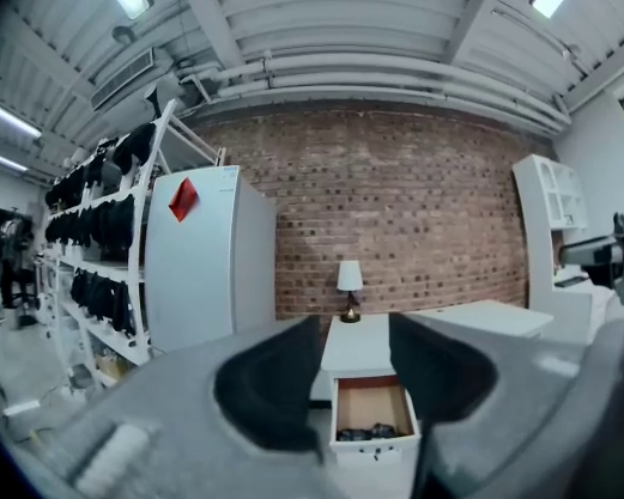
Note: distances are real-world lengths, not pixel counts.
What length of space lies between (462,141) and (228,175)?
178.2 cm

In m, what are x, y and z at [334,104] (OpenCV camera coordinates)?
(0.149, -1.228, 1.245)

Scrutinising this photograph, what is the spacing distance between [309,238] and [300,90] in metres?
1.18

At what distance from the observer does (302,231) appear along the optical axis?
1.25m

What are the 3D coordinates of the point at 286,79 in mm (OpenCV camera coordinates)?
(-251, -1266, 1038)

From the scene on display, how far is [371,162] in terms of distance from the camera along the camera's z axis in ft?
3.87

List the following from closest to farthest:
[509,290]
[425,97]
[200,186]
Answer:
[200,186] < [509,290] < [425,97]

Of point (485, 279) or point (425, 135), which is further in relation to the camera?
point (425, 135)

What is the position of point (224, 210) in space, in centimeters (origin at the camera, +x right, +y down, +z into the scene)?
(-34.8, -14.8, 68.9)

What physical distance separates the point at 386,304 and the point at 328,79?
169.5cm

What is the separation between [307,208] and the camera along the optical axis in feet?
4.09

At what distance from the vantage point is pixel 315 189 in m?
1.24

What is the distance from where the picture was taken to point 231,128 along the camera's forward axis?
1390 mm

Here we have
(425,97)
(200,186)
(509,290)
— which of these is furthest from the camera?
(425,97)

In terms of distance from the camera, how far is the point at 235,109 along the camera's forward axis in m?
1.40

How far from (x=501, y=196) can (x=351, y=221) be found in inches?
53.46

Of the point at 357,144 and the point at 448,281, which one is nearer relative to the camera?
the point at 448,281

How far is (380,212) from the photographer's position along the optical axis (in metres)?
1.16

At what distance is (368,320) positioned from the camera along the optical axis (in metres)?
1.06

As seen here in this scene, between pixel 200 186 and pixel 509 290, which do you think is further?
pixel 509 290

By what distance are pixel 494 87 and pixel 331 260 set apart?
6.532 ft

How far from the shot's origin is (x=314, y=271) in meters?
1.23

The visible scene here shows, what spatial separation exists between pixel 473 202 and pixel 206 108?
2.67m
